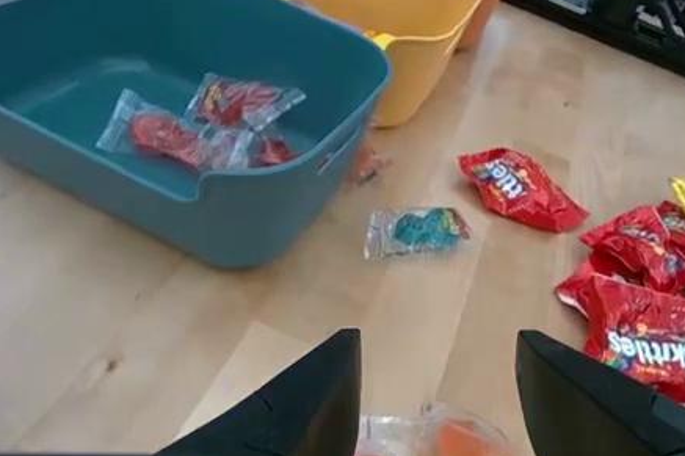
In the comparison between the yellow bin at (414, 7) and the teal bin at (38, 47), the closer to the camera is the teal bin.
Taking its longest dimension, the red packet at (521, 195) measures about 7.7cm.
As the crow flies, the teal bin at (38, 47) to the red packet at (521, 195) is 30.3cm.
